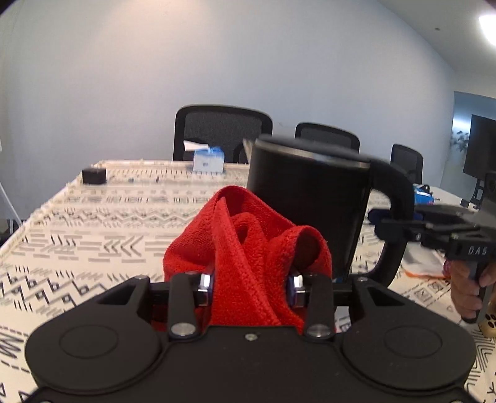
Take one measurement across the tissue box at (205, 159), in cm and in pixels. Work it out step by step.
Actual size ~ 9.9 cm
Opposite edges: (193, 159), (223, 160)
Size in the image = sqrt((223 - 193)**2 + (160 - 159)**2) = 30 px
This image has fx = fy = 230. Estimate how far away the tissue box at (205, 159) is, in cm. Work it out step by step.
Distance from the camera = focal length * actual size / size in the image = 230 * 9.9 / 30 = 75.9 cm
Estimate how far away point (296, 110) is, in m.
1.707
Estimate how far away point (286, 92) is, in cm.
163.2
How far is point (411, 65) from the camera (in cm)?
182.0
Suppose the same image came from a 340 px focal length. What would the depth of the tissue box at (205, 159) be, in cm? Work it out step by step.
Distance from the camera = focal length * actual size / size in the image = 340 * 9.9 / 30 = 112.2 cm
